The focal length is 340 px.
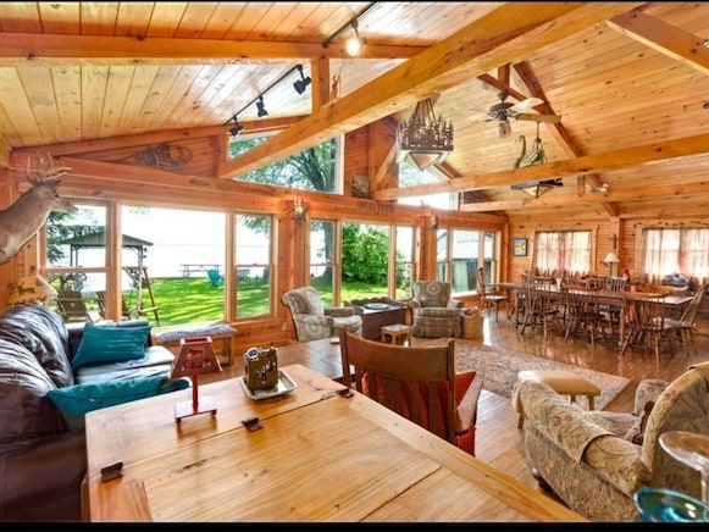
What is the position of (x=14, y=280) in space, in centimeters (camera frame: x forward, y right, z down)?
(351, -338, 14)

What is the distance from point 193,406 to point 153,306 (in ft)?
12.9

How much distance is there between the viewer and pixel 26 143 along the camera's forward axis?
3.45 meters

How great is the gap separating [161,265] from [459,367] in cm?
409

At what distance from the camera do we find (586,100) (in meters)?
4.94

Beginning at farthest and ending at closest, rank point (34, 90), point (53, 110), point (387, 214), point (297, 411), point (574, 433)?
point (387, 214) → point (53, 110) → point (34, 90) → point (574, 433) → point (297, 411)

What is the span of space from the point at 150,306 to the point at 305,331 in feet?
6.77

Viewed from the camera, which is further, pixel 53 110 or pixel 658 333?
pixel 658 333

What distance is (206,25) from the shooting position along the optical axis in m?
1.68

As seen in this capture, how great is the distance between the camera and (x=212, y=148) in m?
4.69

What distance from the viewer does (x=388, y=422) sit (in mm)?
1116

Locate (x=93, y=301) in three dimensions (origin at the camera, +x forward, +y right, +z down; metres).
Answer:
(4.09, -3.05, 0.42)

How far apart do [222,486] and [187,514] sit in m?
0.10

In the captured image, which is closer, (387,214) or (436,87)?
(436,87)

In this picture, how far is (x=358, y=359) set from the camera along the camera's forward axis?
59.2 inches

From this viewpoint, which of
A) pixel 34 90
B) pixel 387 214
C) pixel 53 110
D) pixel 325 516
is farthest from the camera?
pixel 387 214

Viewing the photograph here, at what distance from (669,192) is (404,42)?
5.31 meters

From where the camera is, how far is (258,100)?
11.6 ft

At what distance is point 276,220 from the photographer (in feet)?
17.6

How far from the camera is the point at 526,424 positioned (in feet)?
6.55

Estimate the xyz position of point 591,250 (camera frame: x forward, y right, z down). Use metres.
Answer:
(7.55, 5.47, -0.35)

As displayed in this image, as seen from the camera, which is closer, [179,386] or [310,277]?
[179,386]

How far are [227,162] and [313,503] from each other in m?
4.35
